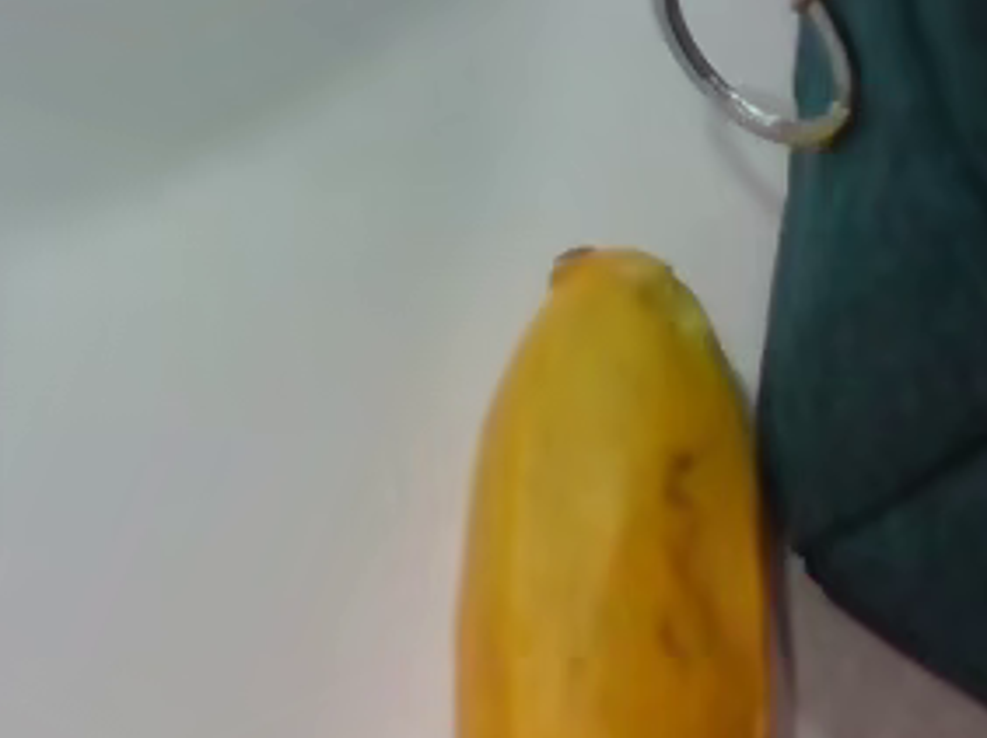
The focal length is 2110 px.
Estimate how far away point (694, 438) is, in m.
0.272
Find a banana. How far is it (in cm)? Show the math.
Position in the image: (617, 645)
Endpoints: (457, 633), (772, 616)
Apparent size = sqrt((772 - 457)^2 + (633 - 616)^2) = 315 px
True size ≈ 3.9 cm
Depth = focal length * true size / apparent size = 2110 * 3.9 / 315 = 26.1 cm
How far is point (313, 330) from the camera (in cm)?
30.6
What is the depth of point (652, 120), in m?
0.317
